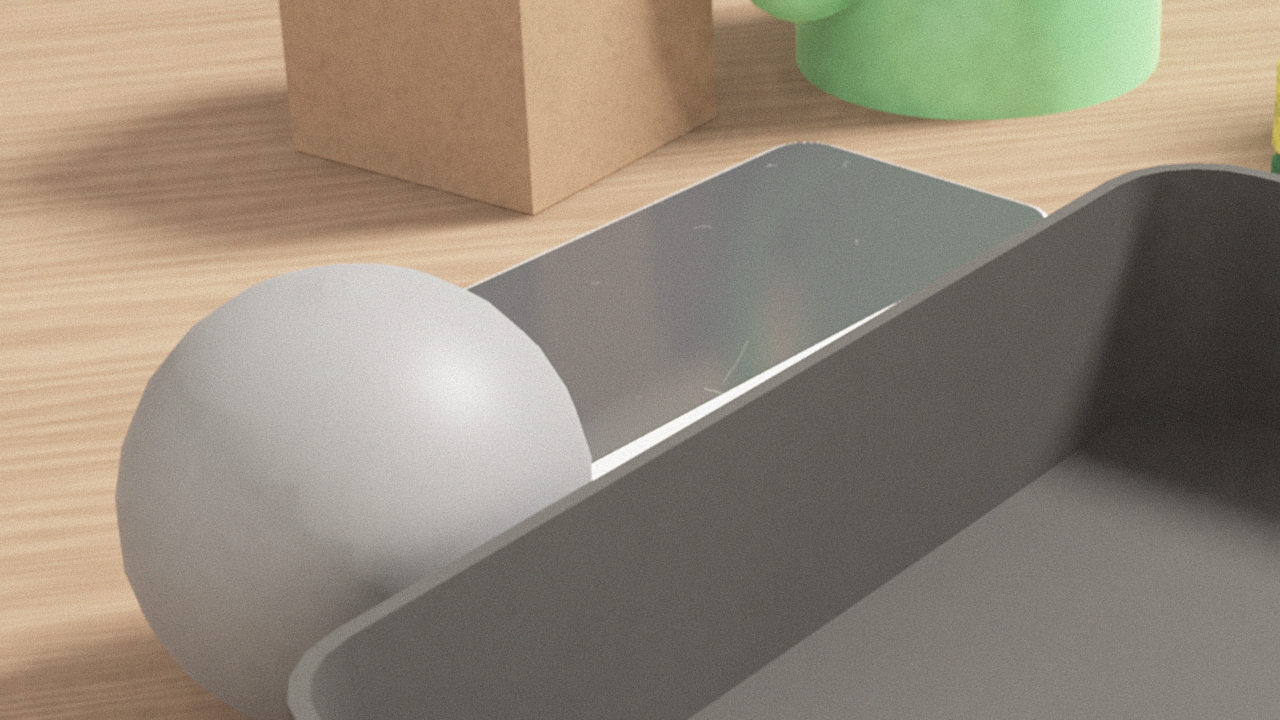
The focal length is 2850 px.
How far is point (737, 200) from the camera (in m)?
0.554
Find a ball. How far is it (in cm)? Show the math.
Position in the image: (328, 464)
Endpoints: (138, 603), (503, 315)
Size in pixels = √((503 − 138)² + (603 − 315)²) = 465 px
Actual size ≈ 6.3 cm
Depth = focal length × actual size ÷ size in pixels = 2850 × 6.3 ÷ 465 = 38.6 cm
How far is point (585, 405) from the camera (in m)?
0.478
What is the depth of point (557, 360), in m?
0.494
